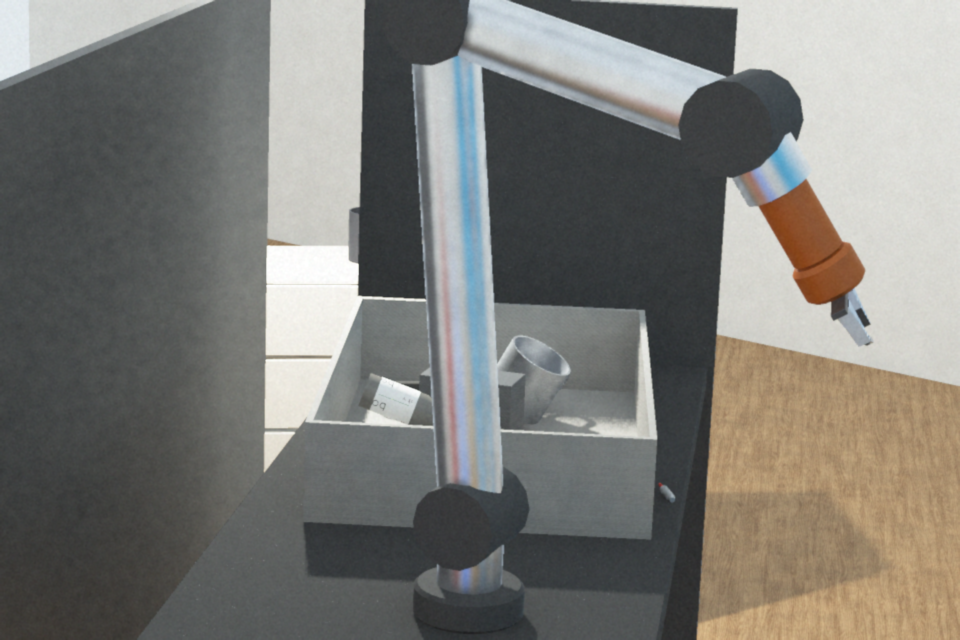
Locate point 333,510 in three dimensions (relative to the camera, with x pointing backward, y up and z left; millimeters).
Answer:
(-2614, -219, 168)

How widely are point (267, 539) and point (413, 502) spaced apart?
174 mm

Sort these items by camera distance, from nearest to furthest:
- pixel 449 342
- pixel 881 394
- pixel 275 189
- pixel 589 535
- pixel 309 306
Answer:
pixel 449 342 → pixel 589 535 → pixel 309 306 → pixel 881 394 → pixel 275 189

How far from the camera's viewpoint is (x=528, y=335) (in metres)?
3.164

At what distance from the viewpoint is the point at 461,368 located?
2.270 m

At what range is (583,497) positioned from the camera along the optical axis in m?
2.596

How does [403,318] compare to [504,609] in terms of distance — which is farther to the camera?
[403,318]

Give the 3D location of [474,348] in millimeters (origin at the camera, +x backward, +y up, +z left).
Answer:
(-2268, -28, 5)

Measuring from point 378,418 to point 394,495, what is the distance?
16.29 inches

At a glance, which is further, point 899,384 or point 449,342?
point 899,384

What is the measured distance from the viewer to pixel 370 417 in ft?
9.891

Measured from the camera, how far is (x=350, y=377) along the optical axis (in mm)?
3038

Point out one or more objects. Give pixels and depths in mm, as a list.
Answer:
- bottle (397, 402): 2773 mm

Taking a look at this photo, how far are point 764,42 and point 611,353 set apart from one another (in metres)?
3.180

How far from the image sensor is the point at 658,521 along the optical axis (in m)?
2.665

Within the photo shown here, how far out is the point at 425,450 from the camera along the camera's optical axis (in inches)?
101.99

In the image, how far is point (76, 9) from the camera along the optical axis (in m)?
7.781

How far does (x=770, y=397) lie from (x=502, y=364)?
294.4 cm
